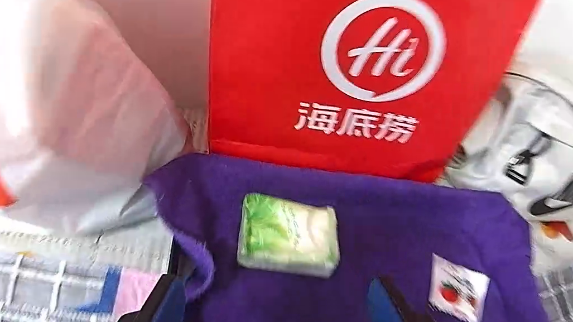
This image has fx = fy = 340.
If a scanner bar swept this photo starting at its right side, which would it pass over later, the small card pack @ x=457, y=287 or the green tissue pack @ x=283, y=234? the green tissue pack
Which direction, right or left, in the image should the small card pack @ x=457, y=287 be carried to place it onto the green tissue pack @ x=283, y=234? left
